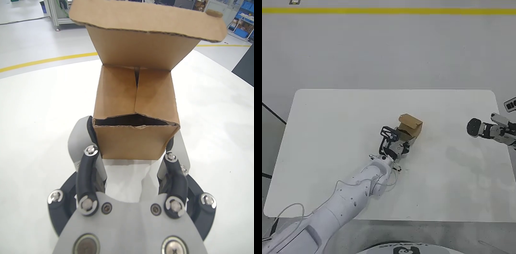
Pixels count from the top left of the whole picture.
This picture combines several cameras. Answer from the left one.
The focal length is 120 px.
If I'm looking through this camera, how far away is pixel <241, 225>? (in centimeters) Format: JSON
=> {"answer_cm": 11.6}
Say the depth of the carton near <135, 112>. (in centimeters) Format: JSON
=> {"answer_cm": 9.8}
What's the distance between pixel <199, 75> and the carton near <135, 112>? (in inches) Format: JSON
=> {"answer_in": 12.5}
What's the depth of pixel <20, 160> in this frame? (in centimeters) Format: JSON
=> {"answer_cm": 14.2}
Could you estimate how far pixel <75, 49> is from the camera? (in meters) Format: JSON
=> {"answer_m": 1.696}
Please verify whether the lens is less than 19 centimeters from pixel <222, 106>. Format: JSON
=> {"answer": false}
